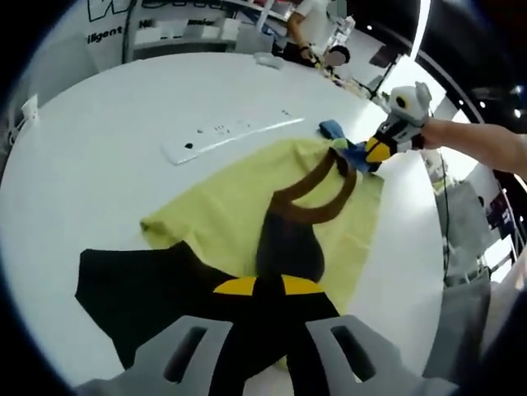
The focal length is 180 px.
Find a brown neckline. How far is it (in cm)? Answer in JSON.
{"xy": [282, 205], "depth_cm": 18.4}
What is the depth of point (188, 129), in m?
0.213
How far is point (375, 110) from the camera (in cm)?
105.3
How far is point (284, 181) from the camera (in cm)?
20.9
